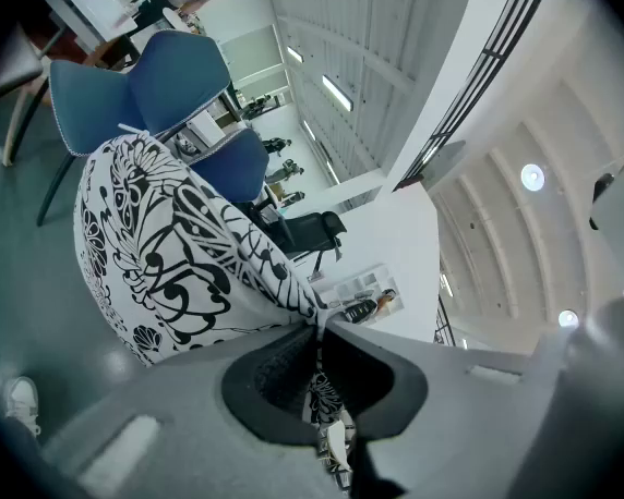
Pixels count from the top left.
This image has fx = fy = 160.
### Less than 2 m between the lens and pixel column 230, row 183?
yep

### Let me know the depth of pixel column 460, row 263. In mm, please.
5140 mm

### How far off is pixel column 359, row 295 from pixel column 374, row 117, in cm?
293.2 cm

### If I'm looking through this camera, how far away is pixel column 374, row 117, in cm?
222.6 cm

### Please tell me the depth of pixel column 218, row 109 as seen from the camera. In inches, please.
98.8 in

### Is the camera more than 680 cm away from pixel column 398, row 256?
nope

